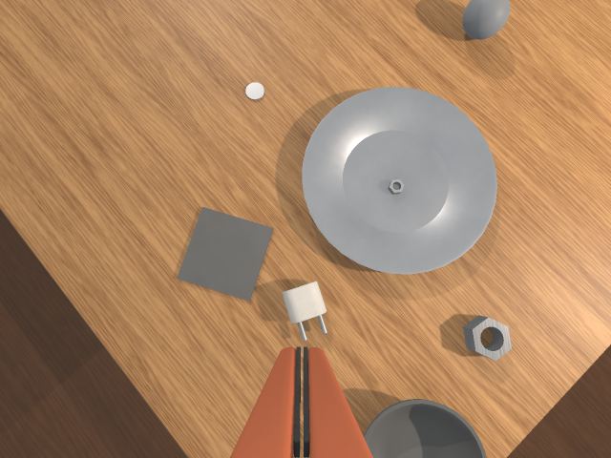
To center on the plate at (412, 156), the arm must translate right.
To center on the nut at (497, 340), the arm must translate right.
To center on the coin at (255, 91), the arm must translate left.
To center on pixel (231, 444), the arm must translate left.
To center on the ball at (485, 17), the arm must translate right.
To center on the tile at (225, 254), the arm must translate left.
